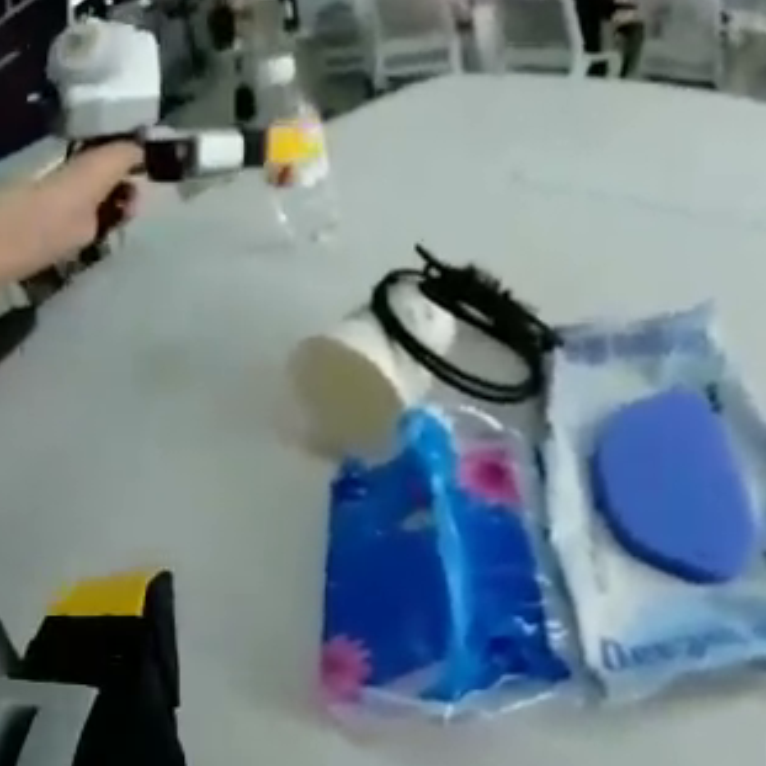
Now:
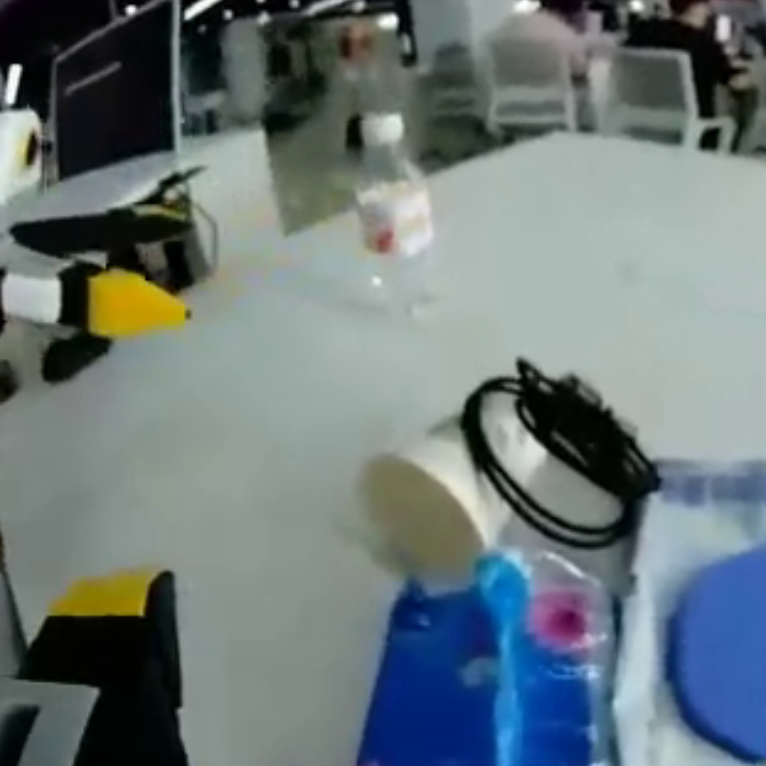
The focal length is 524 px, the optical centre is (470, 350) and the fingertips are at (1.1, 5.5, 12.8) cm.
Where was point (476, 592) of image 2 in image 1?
[406, 455]
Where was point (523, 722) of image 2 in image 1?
[470, 567]
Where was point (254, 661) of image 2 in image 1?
[213, 564]
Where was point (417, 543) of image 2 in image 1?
[343, 420]
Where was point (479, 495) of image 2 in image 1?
[396, 362]
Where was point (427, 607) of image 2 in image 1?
[363, 480]
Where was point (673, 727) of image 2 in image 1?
[614, 554]
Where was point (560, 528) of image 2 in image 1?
[475, 385]
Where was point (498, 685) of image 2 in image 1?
[438, 531]
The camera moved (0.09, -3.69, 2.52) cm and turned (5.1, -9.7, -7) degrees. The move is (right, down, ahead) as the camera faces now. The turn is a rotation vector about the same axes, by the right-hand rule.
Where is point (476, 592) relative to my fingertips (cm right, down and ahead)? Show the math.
Match in image 1: (406, 455)
Lens distortion: too large to triangulate
Depth ~ 19.5 cm
Right of the camera ~ 0.2 cm
Down from the camera ~ 9.8 cm
From the fingertips = (right, down, depth) - fingertips = (0.2, 9.8, 19.5) - (1.1, 5.5, 12.8) = (-0.9, 4.3, 6.7) cm
Is that point where the fingertips would close? no
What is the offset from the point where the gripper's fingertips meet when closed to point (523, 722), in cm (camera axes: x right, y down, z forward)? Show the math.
Match in image 1: (470, 567)
Lens distortion: too large to triangulate
Depth ~ 16.0 cm
Right of the camera ~ 2.0 cm
Down from the camera ~ 14.0 cm
From the fingertips = (right, down, depth) - fingertips = (2.0, 14.0, 16.0) - (1.1, 5.5, 12.8) = (0.9, 8.5, 3.2) cm
Is that point where the fingertips would close? no
